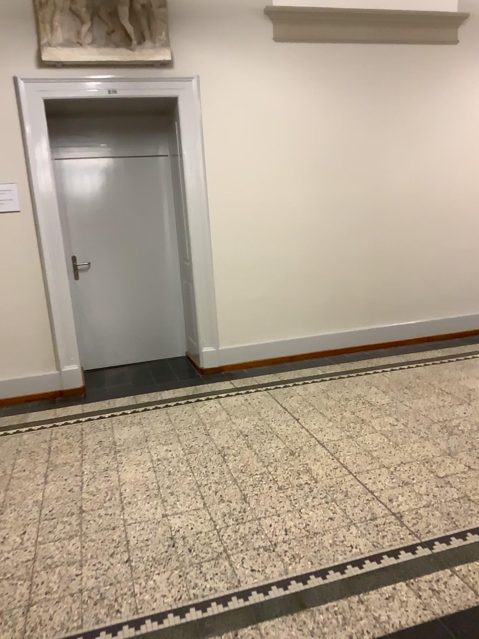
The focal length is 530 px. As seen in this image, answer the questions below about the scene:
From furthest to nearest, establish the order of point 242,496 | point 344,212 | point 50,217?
point 344,212, point 50,217, point 242,496

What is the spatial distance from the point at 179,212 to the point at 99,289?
1042 millimetres

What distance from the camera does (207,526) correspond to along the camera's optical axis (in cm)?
247

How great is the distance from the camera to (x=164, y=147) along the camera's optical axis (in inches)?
193

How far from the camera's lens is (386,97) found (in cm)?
482

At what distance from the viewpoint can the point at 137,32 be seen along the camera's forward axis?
13.6 ft

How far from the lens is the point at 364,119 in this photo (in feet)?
15.8

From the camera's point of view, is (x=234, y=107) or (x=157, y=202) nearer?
(x=234, y=107)

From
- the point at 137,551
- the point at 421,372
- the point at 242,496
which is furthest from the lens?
the point at 421,372

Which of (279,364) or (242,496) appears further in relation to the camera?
(279,364)

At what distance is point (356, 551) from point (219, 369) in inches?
105

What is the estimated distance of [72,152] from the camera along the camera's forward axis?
186 inches

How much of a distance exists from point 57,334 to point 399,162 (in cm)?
342

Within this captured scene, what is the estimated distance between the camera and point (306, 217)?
481 centimetres

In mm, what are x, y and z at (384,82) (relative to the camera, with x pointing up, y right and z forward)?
(2078, 1317, 4785)

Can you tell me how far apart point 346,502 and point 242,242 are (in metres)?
2.66

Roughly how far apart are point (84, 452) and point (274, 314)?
2196 mm

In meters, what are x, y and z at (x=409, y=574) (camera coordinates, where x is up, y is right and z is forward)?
(-1.03, 0.67, 2.08)

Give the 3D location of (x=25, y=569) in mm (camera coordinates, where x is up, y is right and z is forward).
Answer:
(-1096, -912, 2262)

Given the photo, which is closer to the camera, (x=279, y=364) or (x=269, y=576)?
(x=269, y=576)

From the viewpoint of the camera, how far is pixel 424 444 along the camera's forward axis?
123 inches

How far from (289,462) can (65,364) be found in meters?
2.24

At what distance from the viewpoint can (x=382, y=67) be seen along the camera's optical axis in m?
4.75
